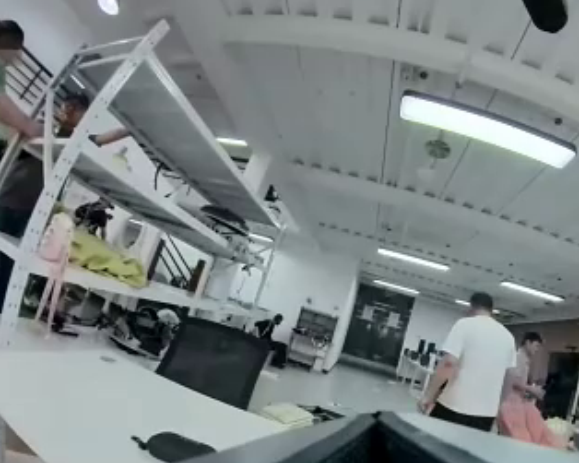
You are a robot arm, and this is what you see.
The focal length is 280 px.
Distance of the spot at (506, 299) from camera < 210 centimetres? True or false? false
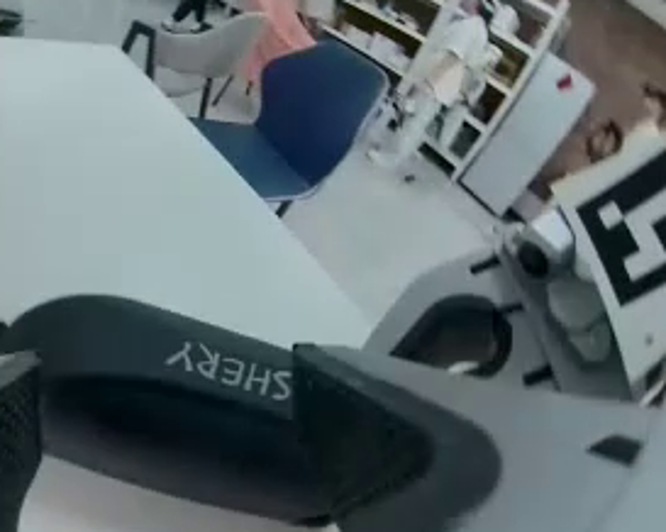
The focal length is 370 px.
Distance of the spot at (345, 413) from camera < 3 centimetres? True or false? false
